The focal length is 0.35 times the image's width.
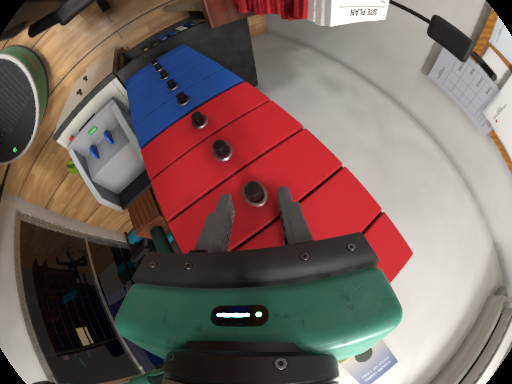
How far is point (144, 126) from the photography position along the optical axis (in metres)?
0.27

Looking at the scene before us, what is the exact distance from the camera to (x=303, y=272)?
0.06m

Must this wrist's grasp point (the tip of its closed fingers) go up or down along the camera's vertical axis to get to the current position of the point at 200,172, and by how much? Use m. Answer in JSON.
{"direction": "up", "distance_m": 0.031}

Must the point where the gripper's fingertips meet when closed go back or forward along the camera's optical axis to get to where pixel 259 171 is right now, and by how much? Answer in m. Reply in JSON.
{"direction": "forward", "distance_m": 0.039}

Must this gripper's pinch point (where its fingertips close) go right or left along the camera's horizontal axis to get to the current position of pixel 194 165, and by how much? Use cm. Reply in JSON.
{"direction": "left", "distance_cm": 7.7}

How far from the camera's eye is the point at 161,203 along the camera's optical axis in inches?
8.13

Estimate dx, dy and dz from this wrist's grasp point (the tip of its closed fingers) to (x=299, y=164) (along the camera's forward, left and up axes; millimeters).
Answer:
(36, -51, 39)

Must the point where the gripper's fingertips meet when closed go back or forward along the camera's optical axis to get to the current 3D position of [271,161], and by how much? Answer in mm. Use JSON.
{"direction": "forward", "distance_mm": 42}

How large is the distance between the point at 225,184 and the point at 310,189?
9.5cm

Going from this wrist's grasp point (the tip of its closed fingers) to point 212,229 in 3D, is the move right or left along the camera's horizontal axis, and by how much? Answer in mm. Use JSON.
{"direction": "left", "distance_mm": 28}

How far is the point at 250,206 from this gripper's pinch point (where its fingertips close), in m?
0.03

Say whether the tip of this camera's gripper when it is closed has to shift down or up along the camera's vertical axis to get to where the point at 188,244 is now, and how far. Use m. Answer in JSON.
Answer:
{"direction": "down", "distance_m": 0.051}

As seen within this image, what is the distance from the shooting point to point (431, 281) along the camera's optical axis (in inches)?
14.32

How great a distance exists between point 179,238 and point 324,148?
7.91 inches

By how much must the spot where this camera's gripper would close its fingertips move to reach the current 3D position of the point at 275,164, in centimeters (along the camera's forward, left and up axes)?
(4.0, -2.3, 3.9)

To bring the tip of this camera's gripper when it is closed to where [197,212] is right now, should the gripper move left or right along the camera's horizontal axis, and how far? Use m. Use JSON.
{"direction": "left", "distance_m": 0.065}

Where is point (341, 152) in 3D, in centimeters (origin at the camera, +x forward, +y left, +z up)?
(57.2, -29.8, 13.8)

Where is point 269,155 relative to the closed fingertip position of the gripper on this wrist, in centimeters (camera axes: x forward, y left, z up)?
(4.5, -1.7, 5.0)

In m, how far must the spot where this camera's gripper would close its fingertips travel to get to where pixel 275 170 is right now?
0.05

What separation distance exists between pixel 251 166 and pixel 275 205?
54 mm
